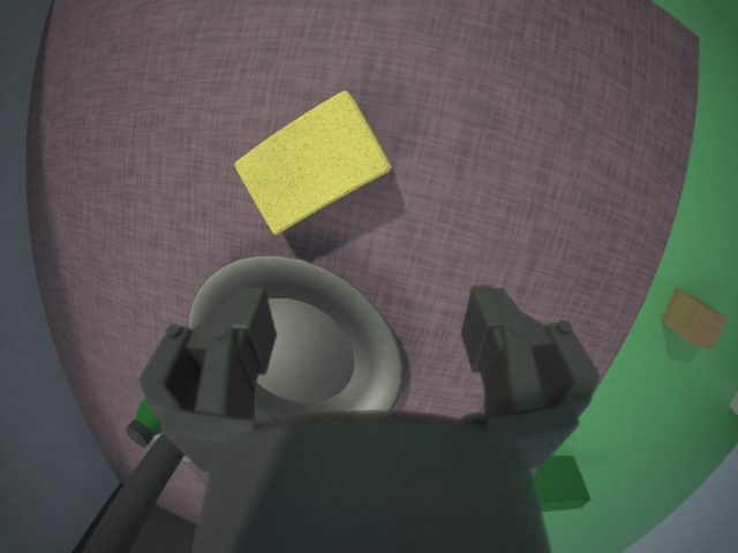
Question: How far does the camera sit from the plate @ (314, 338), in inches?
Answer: 12.1

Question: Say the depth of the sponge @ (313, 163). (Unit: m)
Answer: 0.218

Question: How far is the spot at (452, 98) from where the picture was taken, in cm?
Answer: 22.0

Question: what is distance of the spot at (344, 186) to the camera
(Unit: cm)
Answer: 22.1

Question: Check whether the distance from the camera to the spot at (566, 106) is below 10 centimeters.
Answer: no

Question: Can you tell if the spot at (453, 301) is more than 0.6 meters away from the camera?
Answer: no

